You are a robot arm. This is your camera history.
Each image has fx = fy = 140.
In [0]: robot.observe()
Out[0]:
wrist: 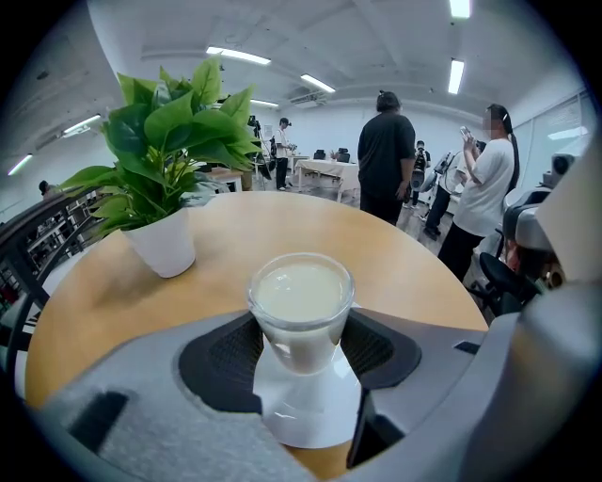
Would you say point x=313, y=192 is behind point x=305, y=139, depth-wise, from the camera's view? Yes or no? no
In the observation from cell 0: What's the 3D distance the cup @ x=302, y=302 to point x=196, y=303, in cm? 17.4
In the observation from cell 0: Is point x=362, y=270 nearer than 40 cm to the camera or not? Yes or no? yes
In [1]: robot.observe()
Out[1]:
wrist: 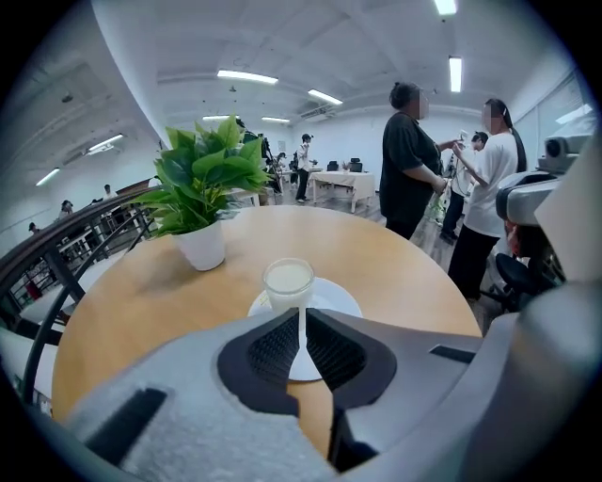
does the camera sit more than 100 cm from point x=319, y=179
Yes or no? yes
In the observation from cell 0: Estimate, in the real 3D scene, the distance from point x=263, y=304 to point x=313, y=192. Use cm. 371.5
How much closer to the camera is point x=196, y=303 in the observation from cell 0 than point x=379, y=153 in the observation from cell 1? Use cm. 360.6
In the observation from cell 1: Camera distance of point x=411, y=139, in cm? 52.5
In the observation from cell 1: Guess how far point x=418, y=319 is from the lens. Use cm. 15.6
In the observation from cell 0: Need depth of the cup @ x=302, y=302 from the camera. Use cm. 6.7
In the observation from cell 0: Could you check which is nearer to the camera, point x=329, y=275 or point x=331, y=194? point x=329, y=275
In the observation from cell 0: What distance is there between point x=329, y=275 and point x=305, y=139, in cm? 616.9
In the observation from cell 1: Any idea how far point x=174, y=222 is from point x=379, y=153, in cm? 524.2
